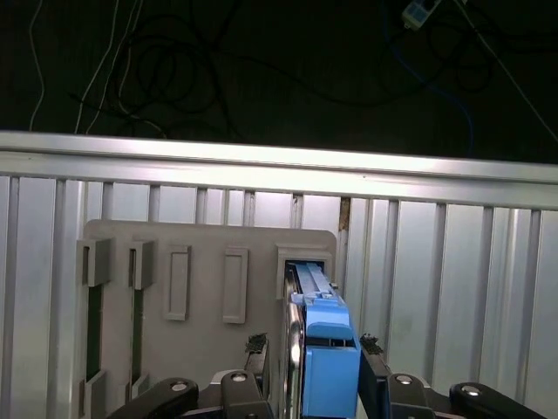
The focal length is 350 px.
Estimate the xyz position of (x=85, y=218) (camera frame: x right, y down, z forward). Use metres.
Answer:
(-0.163, 0.004, 0.287)

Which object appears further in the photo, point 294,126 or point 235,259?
point 294,126

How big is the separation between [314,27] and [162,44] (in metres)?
0.493

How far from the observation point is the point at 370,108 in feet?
3.626

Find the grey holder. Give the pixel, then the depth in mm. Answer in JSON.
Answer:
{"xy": [205, 350], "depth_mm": 280}

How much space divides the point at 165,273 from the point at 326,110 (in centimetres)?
95.0

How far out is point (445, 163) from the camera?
283 millimetres

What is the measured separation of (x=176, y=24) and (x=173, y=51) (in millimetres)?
87

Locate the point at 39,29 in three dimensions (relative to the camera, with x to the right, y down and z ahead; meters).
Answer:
(-0.792, -0.611, 1.130)

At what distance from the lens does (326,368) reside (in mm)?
123

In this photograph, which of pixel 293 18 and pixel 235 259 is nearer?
pixel 235 259

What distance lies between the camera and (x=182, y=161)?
0.286m

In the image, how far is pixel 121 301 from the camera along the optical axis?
27.8 centimetres

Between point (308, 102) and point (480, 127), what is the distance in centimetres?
56.3

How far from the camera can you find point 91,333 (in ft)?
0.898

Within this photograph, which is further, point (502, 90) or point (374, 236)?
point (502, 90)

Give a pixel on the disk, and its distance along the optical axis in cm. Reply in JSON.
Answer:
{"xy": [330, 353], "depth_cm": 12.4}

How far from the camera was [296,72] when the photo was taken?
110.2cm

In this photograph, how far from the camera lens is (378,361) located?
124 mm
